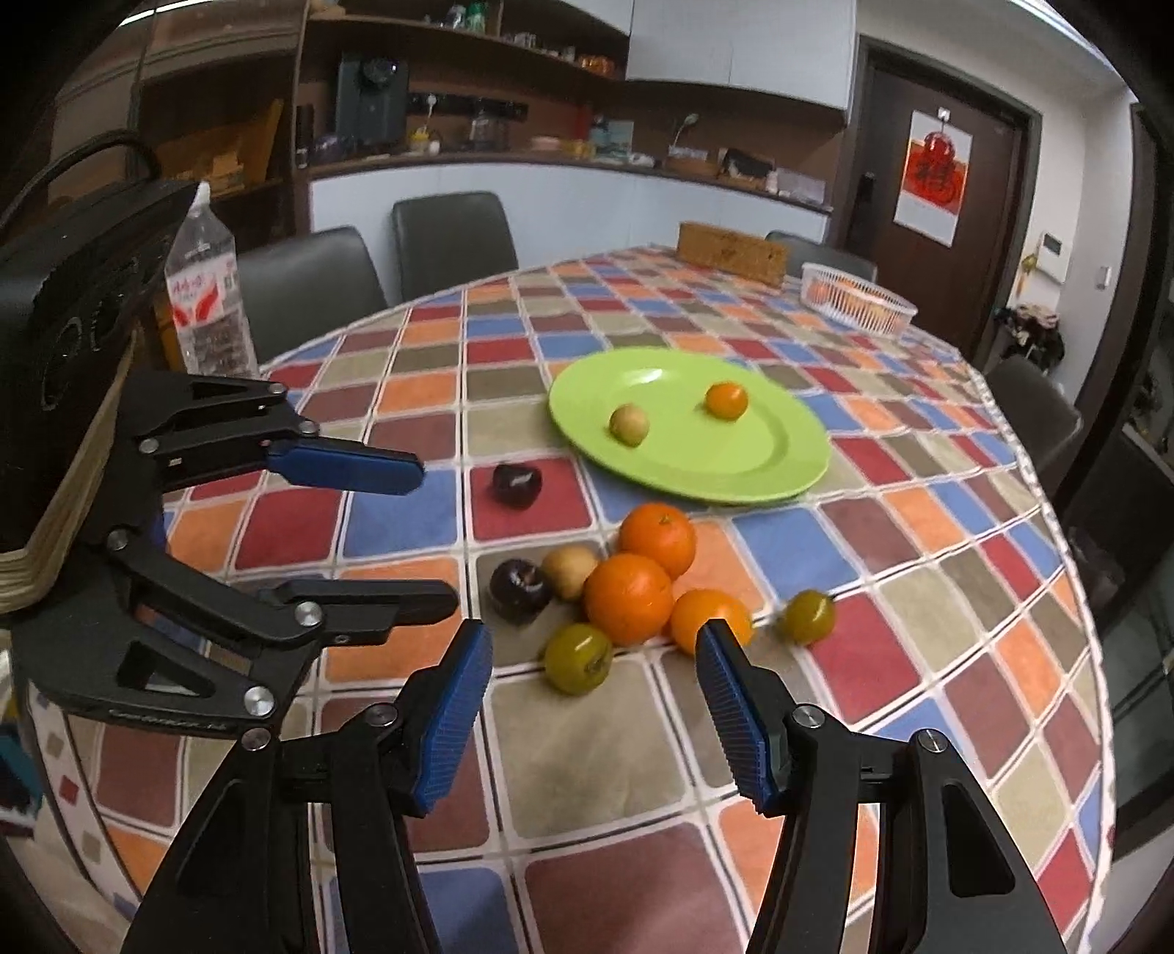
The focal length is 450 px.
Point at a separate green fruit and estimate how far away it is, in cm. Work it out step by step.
Pixel: (577, 657)
Endpoints: (552, 684), (603, 633)
Size in pixels = sqrt((603 - 552)^2 + (684 - 633)^2) = 72 px
Physical size: about 2.9 cm
Depth = focal length * physical size / size in pixels = 450 * 2.9 / 72 = 18.1 cm
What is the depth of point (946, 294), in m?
1.571
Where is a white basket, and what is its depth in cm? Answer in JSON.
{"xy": [833, 293], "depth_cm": 72.2}
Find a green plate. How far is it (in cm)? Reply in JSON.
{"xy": [764, 455], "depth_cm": 31.7}
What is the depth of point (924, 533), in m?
0.278
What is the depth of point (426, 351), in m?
0.426
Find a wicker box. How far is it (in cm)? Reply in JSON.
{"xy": [711, 246], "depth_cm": 86.4}
